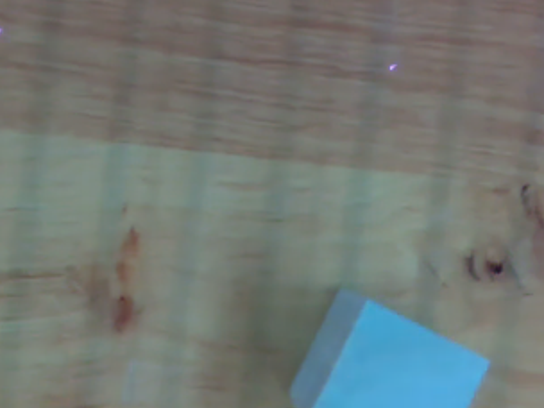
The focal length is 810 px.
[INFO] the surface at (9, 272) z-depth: 38 centimeters.
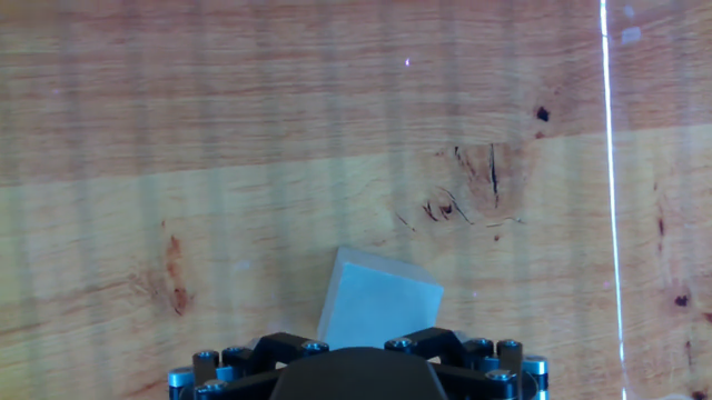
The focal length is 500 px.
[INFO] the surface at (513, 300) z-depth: 34 centimeters.
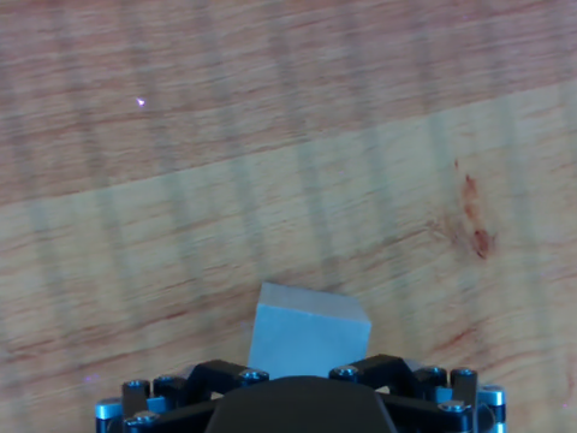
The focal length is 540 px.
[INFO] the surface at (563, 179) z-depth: 32 centimeters.
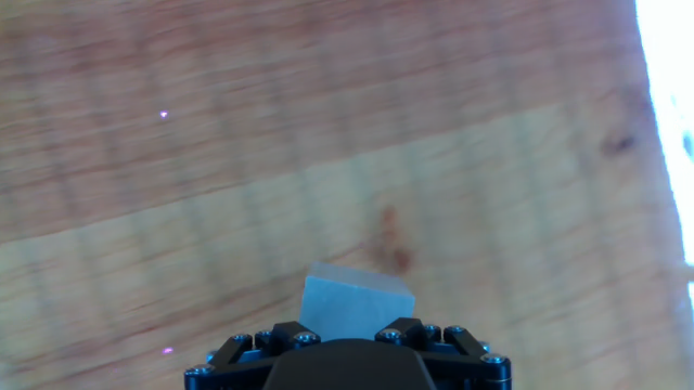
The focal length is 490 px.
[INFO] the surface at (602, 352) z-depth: 36 centimeters.
